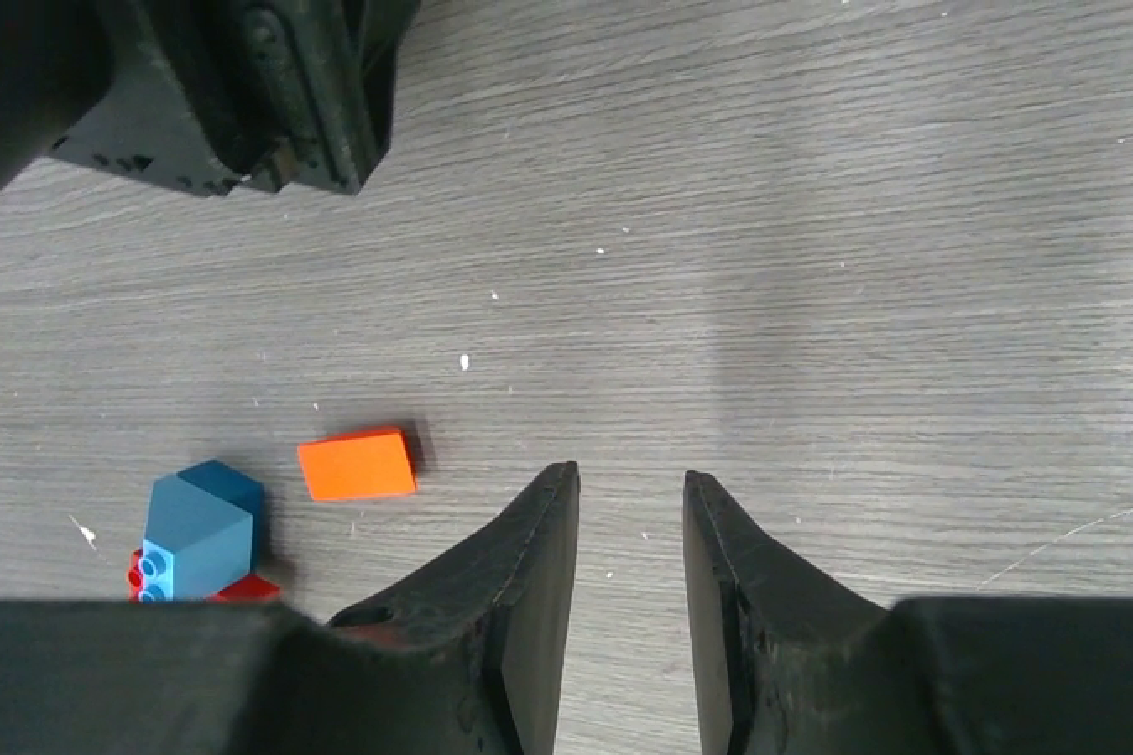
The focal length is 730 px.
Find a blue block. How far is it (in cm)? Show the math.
Pixel: (198, 527)
Edges: (145, 537), (250, 545)
Span in pixels = sqrt((250 - 145)^2 + (545 - 537)^2) = 105 px
Physical span ≈ 4.0 cm
Distance from the camera = focal length * physical span / span in pixels = 730 * 4.0 / 105 = 27.8 cm
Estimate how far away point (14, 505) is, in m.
0.411
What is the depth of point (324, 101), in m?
0.148
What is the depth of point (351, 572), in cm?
32.5
